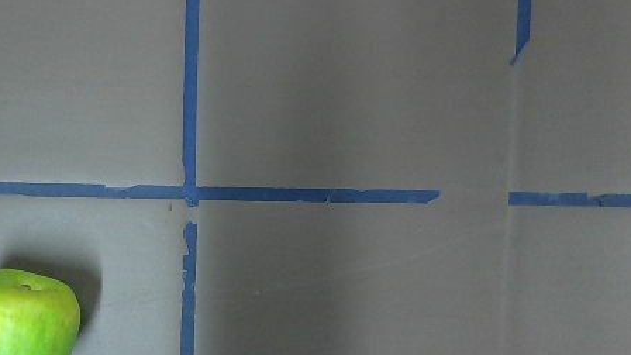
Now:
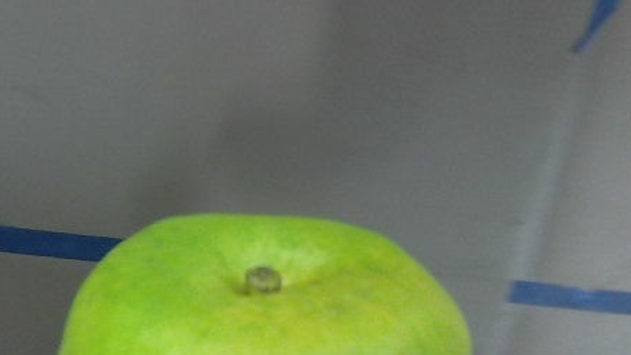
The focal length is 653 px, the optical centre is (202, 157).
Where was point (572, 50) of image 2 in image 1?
[517, 63]
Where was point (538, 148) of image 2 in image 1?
[509, 117]
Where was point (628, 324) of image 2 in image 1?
[586, 211]
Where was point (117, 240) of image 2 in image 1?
[290, 188]
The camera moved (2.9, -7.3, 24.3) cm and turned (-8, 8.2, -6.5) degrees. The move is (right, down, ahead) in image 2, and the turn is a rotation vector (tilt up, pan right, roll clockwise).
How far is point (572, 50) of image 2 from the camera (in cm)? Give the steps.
Same point in image 1: (517, 63)
Lens distortion: small
Corrected for the turn = (517, 63) rotated by (8, -8.2, 6.5) degrees = (428, 6)
Disparity in x = 428 - 572 = -144 px
Pixels from centre = 428 - 202 = 226 px
Depth = (focal length × move right - pixels from centre × move ahead) / disparity = (653 × 2.9 - 226 × 24.3) / (-144) = (1893.7 - 5491.8) / (-144) = -3598.1 / (-144) = 25.0 cm
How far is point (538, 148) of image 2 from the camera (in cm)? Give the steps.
Same point in image 1: (509, 117)
Lens distortion: small
Corrected for the turn = (509, 117) rotated by (8, -8.2, 6.5) degrees = (412, 58)
Disparity in x = 412 - 538 = -126 px
Pixels from centre = 412 - 202 = 210 px
Depth = (focal length × move right - pixels from centre × move ahead) / disparity = (653 × 2.9 - 210 × 24.3) / (-126) = (1893.7 - 5103) / (-126) = -3209.3 / (-126) = 25.5 cm
